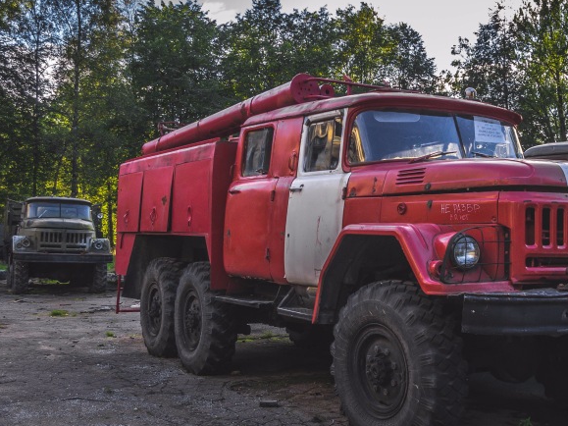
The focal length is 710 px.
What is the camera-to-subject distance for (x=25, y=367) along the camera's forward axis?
7.69 meters

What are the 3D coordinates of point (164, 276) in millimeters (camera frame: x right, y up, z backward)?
(-1382, -736, -8464)

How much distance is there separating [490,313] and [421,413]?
81 cm

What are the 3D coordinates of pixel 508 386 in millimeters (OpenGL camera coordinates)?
(2188, -1690, -6783)

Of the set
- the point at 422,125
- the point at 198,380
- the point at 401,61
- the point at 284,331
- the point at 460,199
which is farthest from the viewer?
the point at 401,61

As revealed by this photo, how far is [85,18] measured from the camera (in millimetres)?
31195

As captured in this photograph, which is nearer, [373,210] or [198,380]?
[373,210]

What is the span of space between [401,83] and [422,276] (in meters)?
37.2

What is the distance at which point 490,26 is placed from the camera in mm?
33021

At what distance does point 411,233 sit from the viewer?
4.45m

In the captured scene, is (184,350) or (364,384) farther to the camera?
(184,350)

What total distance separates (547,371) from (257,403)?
2.42 metres

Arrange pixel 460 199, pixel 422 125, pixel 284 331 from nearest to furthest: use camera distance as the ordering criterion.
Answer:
1. pixel 460 199
2. pixel 422 125
3. pixel 284 331

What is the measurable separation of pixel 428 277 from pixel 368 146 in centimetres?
159

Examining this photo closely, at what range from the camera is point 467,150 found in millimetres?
5616

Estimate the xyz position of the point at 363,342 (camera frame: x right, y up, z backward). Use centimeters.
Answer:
(55, -88, -486)

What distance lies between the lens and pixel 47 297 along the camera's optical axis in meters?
16.5

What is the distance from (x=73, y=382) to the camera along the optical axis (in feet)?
22.8

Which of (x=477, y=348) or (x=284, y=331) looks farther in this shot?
(x=284, y=331)

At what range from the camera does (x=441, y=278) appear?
13.7ft

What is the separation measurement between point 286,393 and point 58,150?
87.7 ft

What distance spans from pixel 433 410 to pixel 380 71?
37.5 metres

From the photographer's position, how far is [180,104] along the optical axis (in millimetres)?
30877
